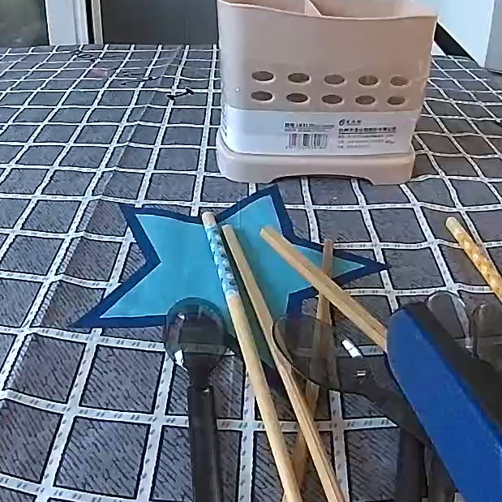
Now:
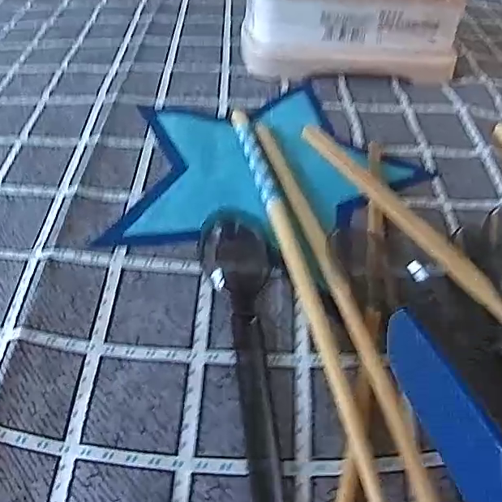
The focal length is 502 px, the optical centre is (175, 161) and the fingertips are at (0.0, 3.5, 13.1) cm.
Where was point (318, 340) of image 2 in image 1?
[262, 409]
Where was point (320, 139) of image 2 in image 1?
[278, 238]
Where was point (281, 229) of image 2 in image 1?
[237, 315]
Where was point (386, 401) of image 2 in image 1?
[319, 461]
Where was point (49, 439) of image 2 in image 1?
[28, 481]
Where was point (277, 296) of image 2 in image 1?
[229, 373]
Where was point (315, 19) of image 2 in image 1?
[281, 129]
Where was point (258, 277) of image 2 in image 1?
[214, 356]
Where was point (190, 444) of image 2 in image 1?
[146, 490]
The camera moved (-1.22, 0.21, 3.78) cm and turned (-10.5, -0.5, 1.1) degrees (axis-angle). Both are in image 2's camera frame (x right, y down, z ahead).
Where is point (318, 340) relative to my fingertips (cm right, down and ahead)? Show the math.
Match in image 1: (262, 409)
Lens distortion: large, but it has little effect on this depth
With the camera's turn undone = (262, 409) rotated by (10.5, 0.5, -1.1) degrees = (264, 302)
Shift in x = 264 - 318 = -54 px
Pixels from centre = 264 - 175 = 89 px
Depth = (focal length × move right - pixels from centre × move ahead) / shift = (502 × (-1.22) - 89 × 3.78) / (-54) = (-612.44 - 336.42) / (-54) = -948.86 / (-54) = 17.6 cm
Right of the camera ≈ 5.4 cm
Down from the camera ≈ 6.8 cm
Offset = (right, down, depth) - fingertips = (5.4, 6.8, 17.6) - (0.0, 3.5, 13.1) = (5.4, 3.3, 4.5) cm
Between the fingers? no
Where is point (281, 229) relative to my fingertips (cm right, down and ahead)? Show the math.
Match in image 1: (237, 315)
Lens distortion: small
With the camera's turn undone = (237, 315) rotated by (10.5, 0.5, -1.1) degrees = (241, 218)
Shift in x = 241 - 281 = -40 px
Pixels from centre = 241 - 175 = 66 px
Depth = (focal length × move right - pixels from centre × move ahead) / shift = (502 × (-1.22) - 66 × 3.78) / (-40) = (-612.44 - 249.48) / (-40) = -861.92 / (-40) = 21.5 cm
Right of the camera ≈ 4.7 cm
Down from the camera ≈ 3.0 cm
Offset = (right, down, depth) - fingertips = (4.7, 3.0, 21.5) - (0.0, 3.5, 13.1) = (4.7, -0.5, 8.4) cm
Between the fingers? no
